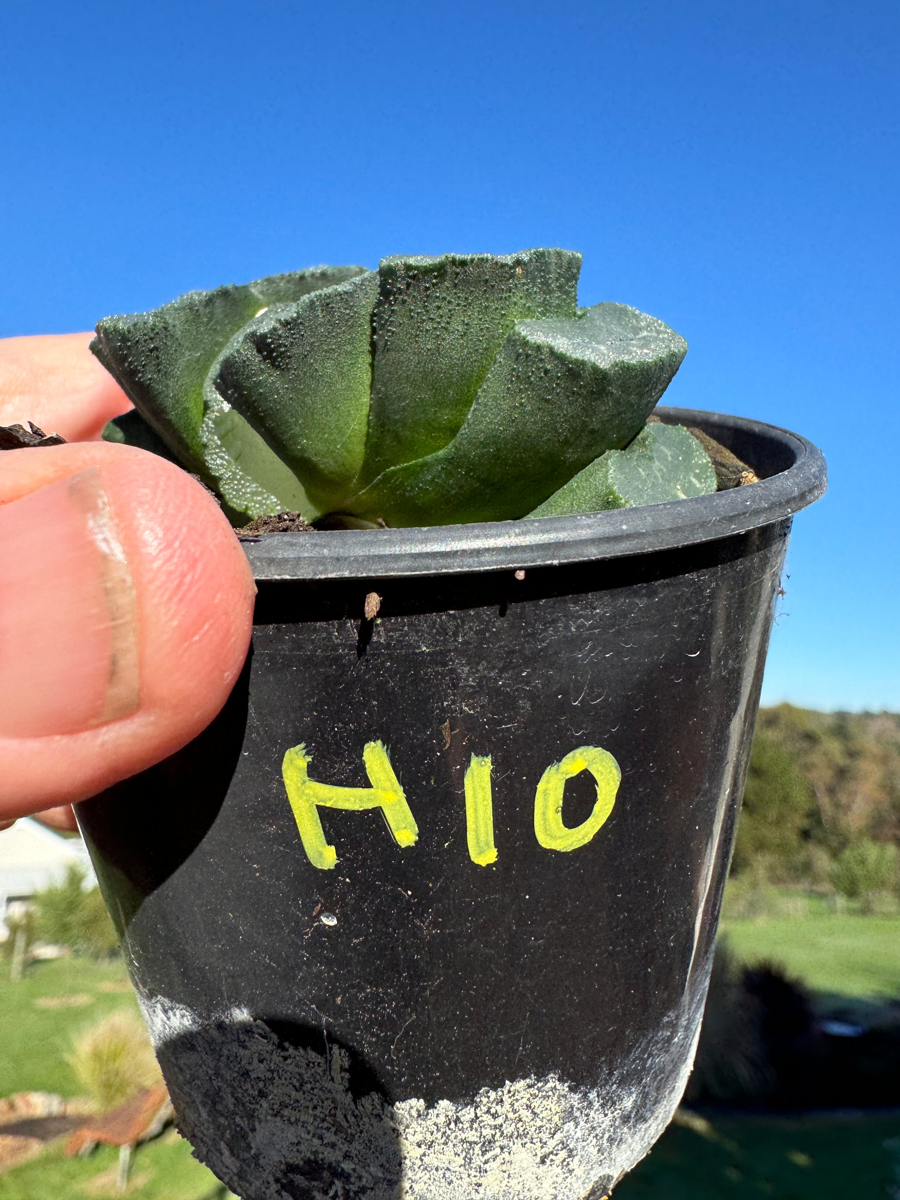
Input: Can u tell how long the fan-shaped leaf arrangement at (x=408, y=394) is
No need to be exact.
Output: 2 in, roughly.
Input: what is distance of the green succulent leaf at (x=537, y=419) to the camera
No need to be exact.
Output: About 4 in from the camera.
